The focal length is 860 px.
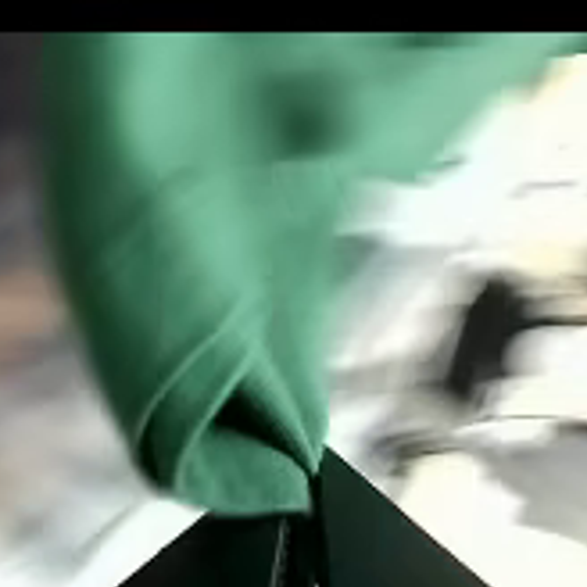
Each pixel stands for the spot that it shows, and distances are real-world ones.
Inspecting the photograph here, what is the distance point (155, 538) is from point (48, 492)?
0.397ft

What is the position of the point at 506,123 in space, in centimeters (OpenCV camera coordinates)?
(19.2, -15.3, 78.2)

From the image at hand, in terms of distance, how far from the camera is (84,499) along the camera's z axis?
38.1 cm

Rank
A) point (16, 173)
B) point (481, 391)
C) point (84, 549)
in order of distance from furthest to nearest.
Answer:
point (481, 391) → point (84, 549) → point (16, 173)

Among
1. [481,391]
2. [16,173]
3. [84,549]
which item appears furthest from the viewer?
[481,391]

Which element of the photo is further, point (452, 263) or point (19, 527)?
point (452, 263)

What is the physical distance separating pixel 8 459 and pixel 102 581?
0.130 meters

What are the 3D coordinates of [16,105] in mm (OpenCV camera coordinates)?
(-84, -57, 266)

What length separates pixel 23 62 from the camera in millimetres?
263

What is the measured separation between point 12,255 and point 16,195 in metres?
0.021

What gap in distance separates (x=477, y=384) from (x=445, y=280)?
9.9cm

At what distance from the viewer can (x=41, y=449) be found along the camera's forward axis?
33.8cm

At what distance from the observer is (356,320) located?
609mm

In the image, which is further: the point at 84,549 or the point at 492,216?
the point at 492,216

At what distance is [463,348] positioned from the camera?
76.9 cm

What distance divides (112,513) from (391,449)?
424mm

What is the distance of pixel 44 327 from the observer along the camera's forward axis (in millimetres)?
314

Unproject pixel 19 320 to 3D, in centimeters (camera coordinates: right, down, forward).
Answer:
(-9.5, 0.9, 30.1)

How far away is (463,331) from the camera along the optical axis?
0.766 metres

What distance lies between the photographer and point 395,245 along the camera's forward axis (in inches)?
24.78

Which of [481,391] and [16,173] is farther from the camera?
[481,391]

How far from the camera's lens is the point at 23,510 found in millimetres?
341

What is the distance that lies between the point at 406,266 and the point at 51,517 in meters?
0.372
